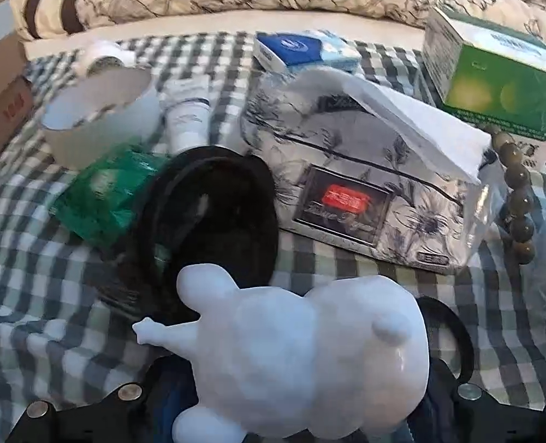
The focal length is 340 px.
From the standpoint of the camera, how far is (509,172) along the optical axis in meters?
0.12

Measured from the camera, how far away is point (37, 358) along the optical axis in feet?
0.33

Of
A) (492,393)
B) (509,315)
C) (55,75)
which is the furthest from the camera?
(55,75)

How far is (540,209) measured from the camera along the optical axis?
0.520ft

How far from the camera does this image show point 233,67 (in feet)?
0.82

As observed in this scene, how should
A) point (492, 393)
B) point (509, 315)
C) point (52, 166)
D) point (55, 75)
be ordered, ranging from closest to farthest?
point (492, 393)
point (509, 315)
point (52, 166)
point (55, 75)

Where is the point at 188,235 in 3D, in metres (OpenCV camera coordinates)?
(-0.028, 0.004, 0.109)

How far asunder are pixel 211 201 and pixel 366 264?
73 mm

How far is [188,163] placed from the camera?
0.332ft

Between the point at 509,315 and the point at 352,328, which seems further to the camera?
the point at 509,315

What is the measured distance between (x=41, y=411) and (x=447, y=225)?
16.3cm

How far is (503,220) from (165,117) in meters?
0.21

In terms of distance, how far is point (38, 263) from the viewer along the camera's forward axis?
13.5cm

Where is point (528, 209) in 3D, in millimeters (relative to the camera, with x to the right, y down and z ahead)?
(109, -7, 114)

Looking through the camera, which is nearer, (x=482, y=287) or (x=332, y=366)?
(x=332, y=366)

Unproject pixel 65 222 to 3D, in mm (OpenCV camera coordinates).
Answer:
(-100, -1, 141)

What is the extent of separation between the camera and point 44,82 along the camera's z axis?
0.27 m

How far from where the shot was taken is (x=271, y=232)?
0.423ft

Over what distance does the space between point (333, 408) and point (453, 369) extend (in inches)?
2.78

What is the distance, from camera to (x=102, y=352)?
0.364 ft

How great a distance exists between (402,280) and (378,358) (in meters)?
0.07

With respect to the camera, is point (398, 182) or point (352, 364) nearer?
point (352, 364)

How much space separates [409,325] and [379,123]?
0.10 meters
